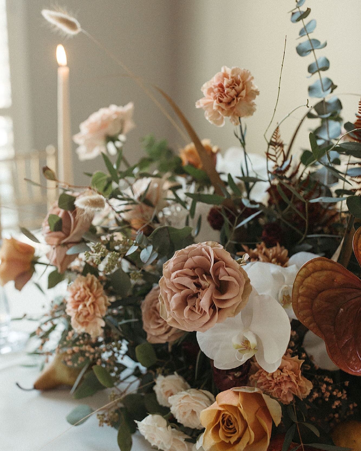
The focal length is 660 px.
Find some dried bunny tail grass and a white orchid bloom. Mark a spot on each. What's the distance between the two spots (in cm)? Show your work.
Dried bunny tail grass: pixel (62, 21), depth ≈ 74.6 cm
White orchid bloom: pixel (249, 335), depth ≈ 56.8 cm
Difference in the image plane ≈ 37.7 cm
Depth difference = 74.6 - 56.8 = 17.8 cm
Distance = sqrt(difference in the image plane^2 + depth difference^2) = sqrt(37.7^2 + 17.8^2) = 41.7 cm
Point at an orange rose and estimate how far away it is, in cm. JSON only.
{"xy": [194, 155], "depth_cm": 94.1}
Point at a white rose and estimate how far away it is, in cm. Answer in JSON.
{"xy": [190, 406], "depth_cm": 61.5}
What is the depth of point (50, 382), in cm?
78.2
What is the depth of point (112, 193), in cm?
72.3
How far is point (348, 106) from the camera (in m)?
1.006
